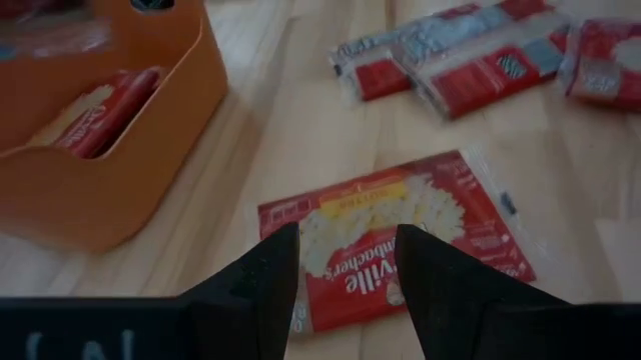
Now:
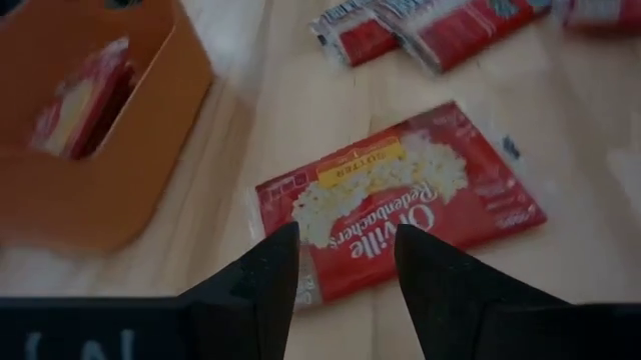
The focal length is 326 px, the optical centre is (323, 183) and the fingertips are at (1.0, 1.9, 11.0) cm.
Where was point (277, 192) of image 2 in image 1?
[279, 215]
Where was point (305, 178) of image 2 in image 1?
[308, 205]
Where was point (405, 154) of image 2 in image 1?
[407, 195]
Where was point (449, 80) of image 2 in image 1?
[456, 128]
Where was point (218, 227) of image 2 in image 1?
[215, 240]
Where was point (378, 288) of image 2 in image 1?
[368, 325]
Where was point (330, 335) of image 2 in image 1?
out of view
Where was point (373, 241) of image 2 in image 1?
[368, 277]
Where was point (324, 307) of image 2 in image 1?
[314, 338]
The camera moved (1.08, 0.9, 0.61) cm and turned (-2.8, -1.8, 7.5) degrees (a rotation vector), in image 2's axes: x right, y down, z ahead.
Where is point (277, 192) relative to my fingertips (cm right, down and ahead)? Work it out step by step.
Same point in image 1: (279, 215)
Lens distortion: small
With the camera's turn undone = (279, 215) rotated by (2.8, 1.8, -7.5) degrees = (293, 204)
Parallax in x = 293 − 277 = 16 px
Pixels from centre = 293 − 323 = -30 px
Depth = (focal length × move right − pixels from centre × move ahead) / parallax = (326 × 1.08 − (-30) × 0.61) / 16 = (352.08 − (-18.3)) / 16 = 370.38 / 16 = 23.1 cm
Right of the camera = (x − centre x) × depth / focal length = (277 − 323) × 23.1 / 326 = -3.3 cm
Down from the camera = (y − centre y) × depth / focal length = (192 − 183) × 23.1 / 326 = 0.6 cm
Offset = (right, down, depth) − fingertips = (-3.3, 0.6, 23.1) − (1.0, 1.9, 11.0) = (-4.3, -1.3, 12.1) cm
Would closing now pinch that exact spot? no
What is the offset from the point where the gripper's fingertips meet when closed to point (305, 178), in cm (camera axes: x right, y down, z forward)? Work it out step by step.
Same point in image 1: (308, 205)
Lens distortion: small
With the camera's turn undone = (308, 205) rotated by (2.8, 1.8, -7.5) degrees = (320, 190)
Parallax in x = 320 − 305 = 15 px
Pixels from centre = 320 − 323 = -3 px
Depth = (focal length × move right − pixels from centre × move ahead) / parallax = (326 × 1.08 − (-3) × 0.61) / 15 = (352.08 − (-1.83)) / 15 = 353.91 / 15 = 23.6 cm
Right of the camera = (x − centre x) × depth / focal length = (305 − 323) × 23.6 / 326 = -1.3 cm
Down from the camera = (y − centre y) × depth / focal length = (178 − 183) × 23.6 / 326 = -0.4 cm
Offset = (right, down, depth) − fingertips = (-1.3, -0.4, 23.6) − (1.0, 1.9, 11.0) = (-2.3, -2.3, 12.6) cm
Would closing now pinch that exact spot? no
